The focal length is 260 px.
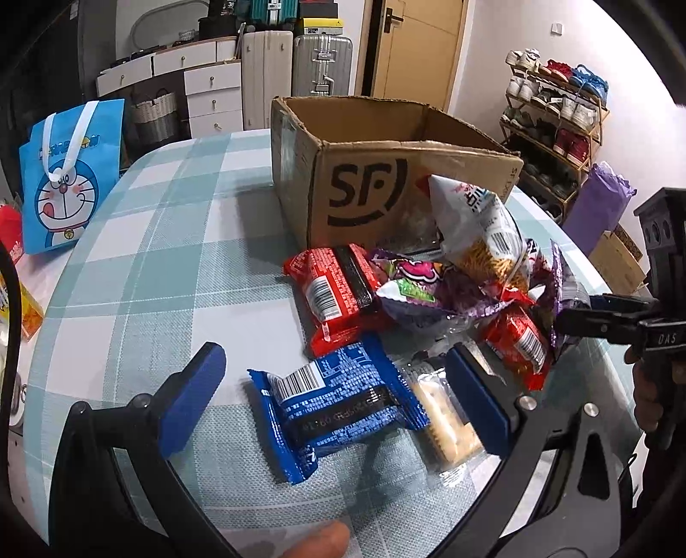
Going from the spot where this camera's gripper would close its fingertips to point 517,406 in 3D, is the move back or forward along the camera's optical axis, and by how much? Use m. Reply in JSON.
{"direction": "back", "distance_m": 0.071}

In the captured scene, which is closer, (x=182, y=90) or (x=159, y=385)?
(x=159, y=385)

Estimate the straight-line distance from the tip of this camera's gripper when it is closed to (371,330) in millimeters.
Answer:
94

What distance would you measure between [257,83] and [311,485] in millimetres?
2314

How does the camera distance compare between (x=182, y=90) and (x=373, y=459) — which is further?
(x=182, y=90)

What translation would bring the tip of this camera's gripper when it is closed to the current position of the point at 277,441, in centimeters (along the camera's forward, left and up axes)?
(1.3, 3.7, -7.6)

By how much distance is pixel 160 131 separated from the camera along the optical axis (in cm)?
165.9

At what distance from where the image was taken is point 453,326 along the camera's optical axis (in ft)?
0.608

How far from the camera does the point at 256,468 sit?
0.469 feet

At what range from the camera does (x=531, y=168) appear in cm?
159.3

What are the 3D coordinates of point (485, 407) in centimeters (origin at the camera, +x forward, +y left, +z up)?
(6.9, -5.1, -4.6)

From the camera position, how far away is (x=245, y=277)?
26.4cm

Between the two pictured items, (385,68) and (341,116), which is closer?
(341,116)

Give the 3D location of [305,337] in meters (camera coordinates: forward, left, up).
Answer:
(0.224, 0.026, -0.058)

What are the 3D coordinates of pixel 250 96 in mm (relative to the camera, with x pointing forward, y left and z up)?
(1723, 681, 1404)

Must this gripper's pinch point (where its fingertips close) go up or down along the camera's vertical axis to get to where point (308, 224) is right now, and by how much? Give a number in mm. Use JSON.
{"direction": "up", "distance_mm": 75}

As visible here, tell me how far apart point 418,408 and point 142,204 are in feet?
1.550

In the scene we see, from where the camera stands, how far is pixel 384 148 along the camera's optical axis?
0.191m

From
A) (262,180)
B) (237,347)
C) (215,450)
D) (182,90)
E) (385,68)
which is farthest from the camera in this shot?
(385,68)

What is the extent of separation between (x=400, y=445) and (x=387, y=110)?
0.433m

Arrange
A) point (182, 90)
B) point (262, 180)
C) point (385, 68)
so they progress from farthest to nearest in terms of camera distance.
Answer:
point (385, 68) → point (182, 90) → point (262, 180)

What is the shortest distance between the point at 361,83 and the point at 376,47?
1.659 ft

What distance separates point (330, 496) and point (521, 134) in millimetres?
2456

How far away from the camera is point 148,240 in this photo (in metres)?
0.290

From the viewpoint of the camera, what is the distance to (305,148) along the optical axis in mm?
201

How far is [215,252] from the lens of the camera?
28.5 cm

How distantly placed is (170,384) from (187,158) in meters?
0.555
